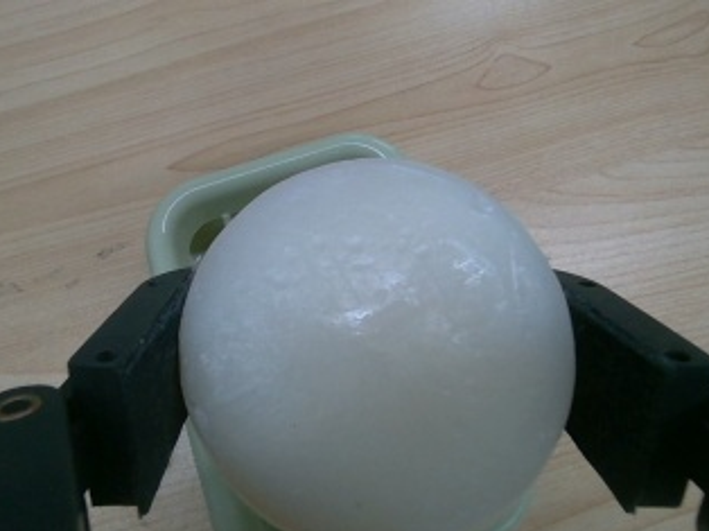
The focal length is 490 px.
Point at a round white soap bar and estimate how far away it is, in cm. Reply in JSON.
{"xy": [380, 349], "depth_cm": 6.7}
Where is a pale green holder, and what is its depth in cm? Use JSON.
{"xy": [197, 209], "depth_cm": 15.2}
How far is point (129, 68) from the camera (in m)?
0.201
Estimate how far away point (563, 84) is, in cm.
19.4
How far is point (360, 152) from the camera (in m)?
0.154
